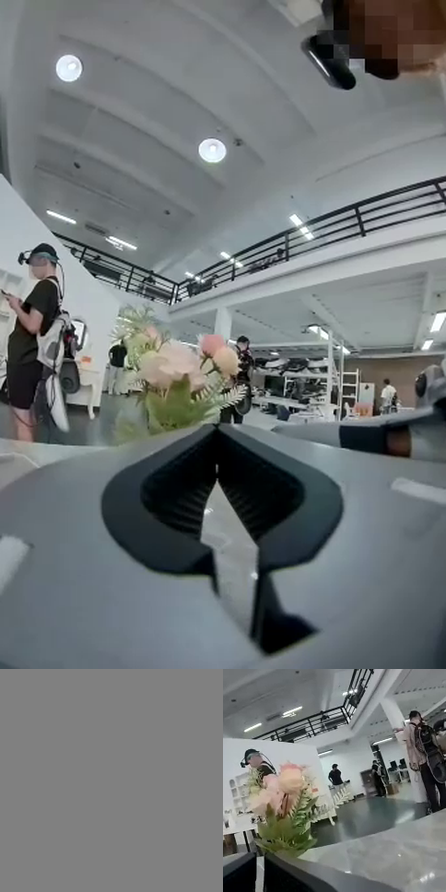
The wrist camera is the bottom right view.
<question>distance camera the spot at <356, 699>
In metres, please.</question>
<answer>4.58</answer>
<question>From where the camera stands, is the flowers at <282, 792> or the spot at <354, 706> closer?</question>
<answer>flowers at <282, 792></answer>
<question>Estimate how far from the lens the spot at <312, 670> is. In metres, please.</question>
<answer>5.47</answer>
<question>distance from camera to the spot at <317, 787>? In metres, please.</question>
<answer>3.44</answer>
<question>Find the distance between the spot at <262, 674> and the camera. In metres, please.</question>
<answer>4.40</answer>
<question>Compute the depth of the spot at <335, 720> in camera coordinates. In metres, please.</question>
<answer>5.47</answer>
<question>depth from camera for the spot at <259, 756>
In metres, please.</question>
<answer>1.43</answer>
